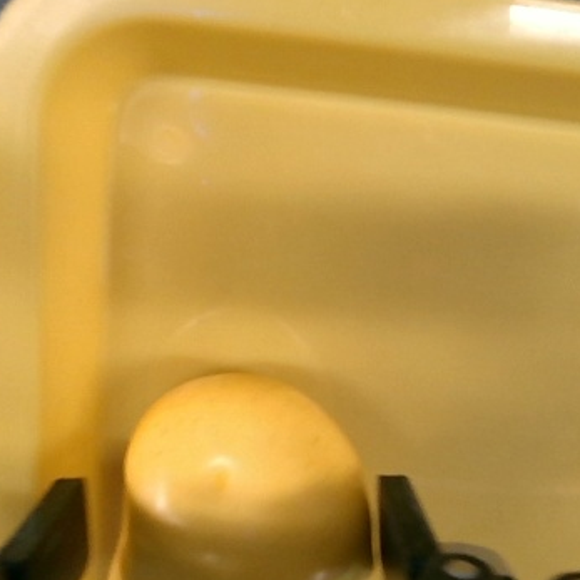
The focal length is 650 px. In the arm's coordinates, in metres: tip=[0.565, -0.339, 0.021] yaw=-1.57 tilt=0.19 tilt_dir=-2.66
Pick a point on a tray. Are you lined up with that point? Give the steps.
Tray: pixel (497, 219)
Spot straight below the gripper: (233, 531)
Gap right in the picture ≈ 0.073 m
Gap up in the picture ≈ 0.074 m
Picture right, in the arm's axes = (cos(yaw), sin(yaw)) = (cos(-1.57), sin(-1.57)) = (0.001, -1.000)
Picture up, in the arm's axes = (-sin(yaw), cos(yaw)) = (1.000, 0.001)
Move = gap right * picture right + gap up * picture up = 0.073 * (0.001, -1.000) + 0.074 * (1.000, 0.001) = (0.074, -0.073) m
Goal = tip + move = (0.565, -0.339) + (0.074, -0.073) = (0.639, -0.412) m
Distance to move = sqrt(0.074^2 + (-0.073)^2) = 0.104 m
Lined up (within 0.02 m)? 0.104 >= 0.02, so no
